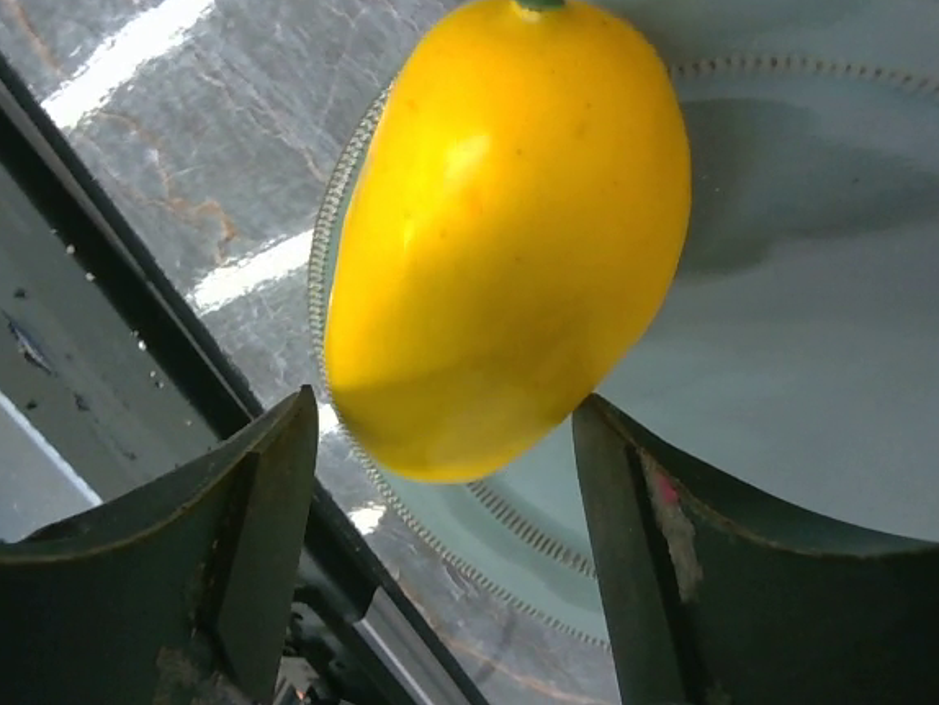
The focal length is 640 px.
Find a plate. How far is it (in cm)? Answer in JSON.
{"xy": [817, 337], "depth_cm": 14.6}
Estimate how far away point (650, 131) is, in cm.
10.2
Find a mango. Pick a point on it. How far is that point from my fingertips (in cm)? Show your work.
Where the fingertips would meet: at (445, 410), depth ≈ 14.9 cm
Mango: at (506, 221), depth ≈ 10.3 cm
Ahead = object depth − fingertip depth = 10.3 − 14.9 = -4.6 cm
Right of the fingertips ≈ 1.0 cm
Down from the fingertips ≈ -3.7 cm
Total distance = √(ahead² + right² + down²) = √((-4.6)² + 1.0² + (-3.7)²) = 6.0 cm
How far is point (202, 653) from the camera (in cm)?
8.1
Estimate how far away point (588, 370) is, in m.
0.128
